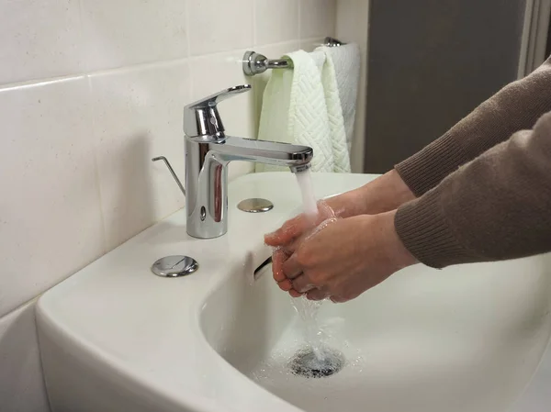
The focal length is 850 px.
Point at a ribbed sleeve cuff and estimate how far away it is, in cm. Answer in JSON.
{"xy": [430, 233], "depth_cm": 79.9}
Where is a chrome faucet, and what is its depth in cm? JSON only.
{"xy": [216, 163], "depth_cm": 98.0}
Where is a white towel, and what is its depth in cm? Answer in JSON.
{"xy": [306, 111], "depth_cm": 127.4}
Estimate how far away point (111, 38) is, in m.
0.927
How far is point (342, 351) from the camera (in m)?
1.043
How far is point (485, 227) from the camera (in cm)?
75.3
